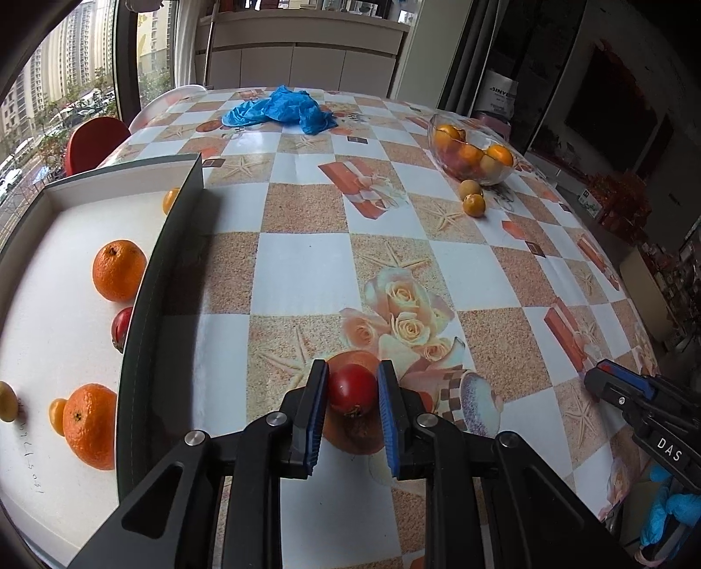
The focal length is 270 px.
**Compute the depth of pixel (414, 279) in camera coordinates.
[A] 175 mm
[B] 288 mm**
[A] 175 mm

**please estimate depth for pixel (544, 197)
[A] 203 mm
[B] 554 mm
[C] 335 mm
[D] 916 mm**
[C] 335 mm

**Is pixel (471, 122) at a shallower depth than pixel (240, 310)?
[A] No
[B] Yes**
[A] No

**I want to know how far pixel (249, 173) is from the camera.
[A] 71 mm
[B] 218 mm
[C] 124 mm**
[B] 218 mm

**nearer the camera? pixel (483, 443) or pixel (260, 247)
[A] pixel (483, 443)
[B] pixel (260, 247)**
[A] pixel (483, 443)

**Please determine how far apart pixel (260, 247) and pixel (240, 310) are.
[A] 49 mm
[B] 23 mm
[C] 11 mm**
[A] 49 mm

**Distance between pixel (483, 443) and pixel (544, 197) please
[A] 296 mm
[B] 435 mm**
[B] 435 mm

